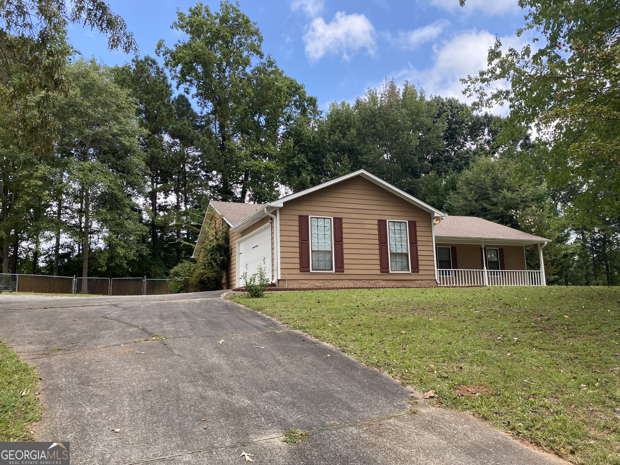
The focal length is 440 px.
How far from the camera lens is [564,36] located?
11102 millimetres

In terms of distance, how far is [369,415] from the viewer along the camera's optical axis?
430cm

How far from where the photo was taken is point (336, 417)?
13.9 ft

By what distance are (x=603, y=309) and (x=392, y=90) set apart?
105ft

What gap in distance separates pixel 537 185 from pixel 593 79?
23.0m

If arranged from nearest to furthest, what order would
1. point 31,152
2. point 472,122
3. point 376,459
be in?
point 376,459 < point 31,152 < point 472,122

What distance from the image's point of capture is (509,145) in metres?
31.4

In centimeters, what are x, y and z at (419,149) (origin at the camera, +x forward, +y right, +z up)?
(3678, 927, 700)

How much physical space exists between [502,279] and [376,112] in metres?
19.5

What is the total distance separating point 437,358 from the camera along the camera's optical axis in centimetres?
602

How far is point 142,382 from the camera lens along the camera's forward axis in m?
4.91

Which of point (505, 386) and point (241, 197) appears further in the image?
point (241, 197)

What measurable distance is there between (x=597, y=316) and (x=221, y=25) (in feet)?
118

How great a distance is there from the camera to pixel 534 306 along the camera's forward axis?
951 centimetres

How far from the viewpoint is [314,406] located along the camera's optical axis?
176 inches

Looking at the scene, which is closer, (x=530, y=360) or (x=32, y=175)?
(x=530, y=360)

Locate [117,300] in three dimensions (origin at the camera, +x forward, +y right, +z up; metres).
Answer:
(12.67, -5.59, -1.98)

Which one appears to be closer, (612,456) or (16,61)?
(612,456)

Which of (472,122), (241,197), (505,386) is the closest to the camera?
(505,386)

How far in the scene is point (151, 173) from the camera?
94.0 feet

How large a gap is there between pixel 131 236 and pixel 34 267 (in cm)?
819

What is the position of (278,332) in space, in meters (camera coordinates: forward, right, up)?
(7.58, -0.56, -1.73)

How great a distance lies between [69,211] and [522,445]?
2937cm
